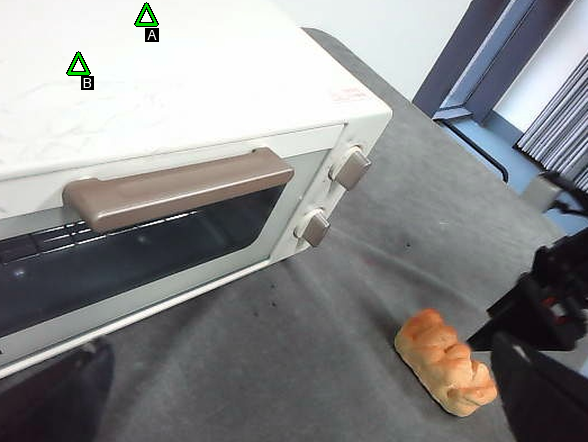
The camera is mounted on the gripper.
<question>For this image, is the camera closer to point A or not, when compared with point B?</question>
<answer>no</answer>
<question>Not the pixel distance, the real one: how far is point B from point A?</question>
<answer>It comes to 9.6 centimeters.</answer>
